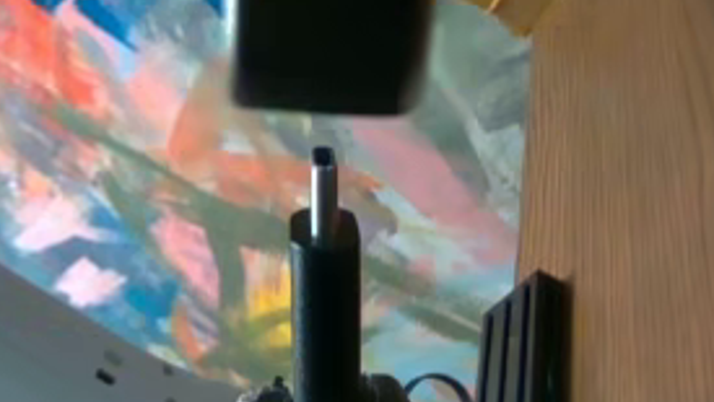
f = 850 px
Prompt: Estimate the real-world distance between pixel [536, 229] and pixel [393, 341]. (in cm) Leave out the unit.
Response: 67.6

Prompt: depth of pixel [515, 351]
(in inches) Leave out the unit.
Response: 19.7

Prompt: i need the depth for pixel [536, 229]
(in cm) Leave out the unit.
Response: 59.9

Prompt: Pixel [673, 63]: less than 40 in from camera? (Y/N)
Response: Y

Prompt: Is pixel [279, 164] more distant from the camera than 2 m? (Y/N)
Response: N

